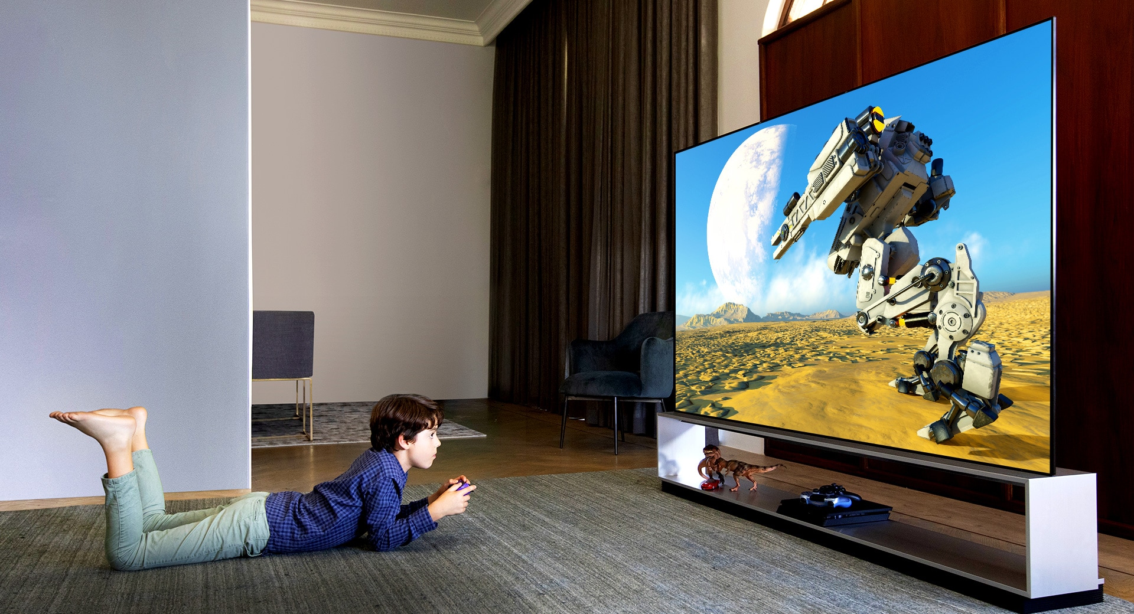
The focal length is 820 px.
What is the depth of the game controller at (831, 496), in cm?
242.4
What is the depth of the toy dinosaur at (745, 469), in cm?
285.7
